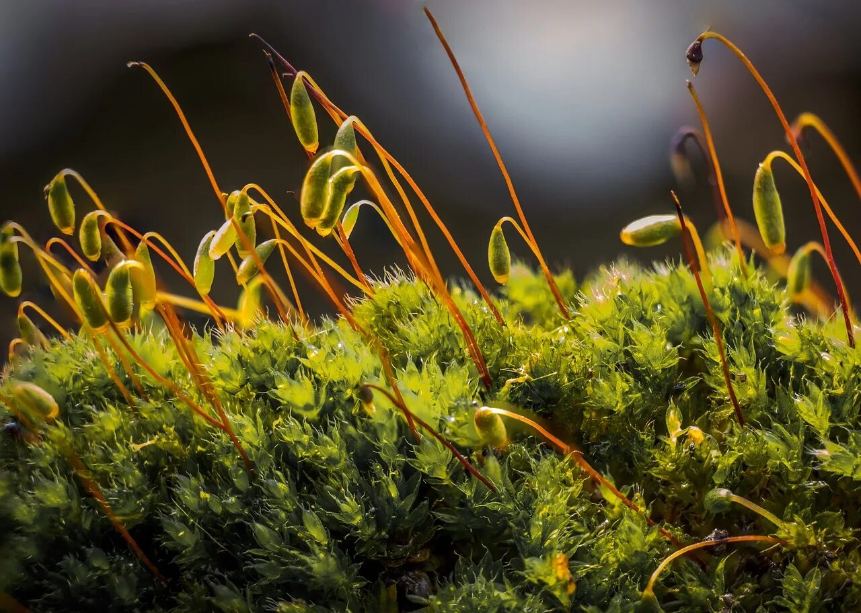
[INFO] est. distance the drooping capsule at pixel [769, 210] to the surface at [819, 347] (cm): 0.5
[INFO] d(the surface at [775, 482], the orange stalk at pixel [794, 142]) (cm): 1.2
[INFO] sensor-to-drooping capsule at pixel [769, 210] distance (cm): 3.8
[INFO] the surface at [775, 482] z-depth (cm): 3.6
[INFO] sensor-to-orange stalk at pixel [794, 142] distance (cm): 3.8
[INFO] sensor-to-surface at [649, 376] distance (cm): 3.9
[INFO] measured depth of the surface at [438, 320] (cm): 4.1
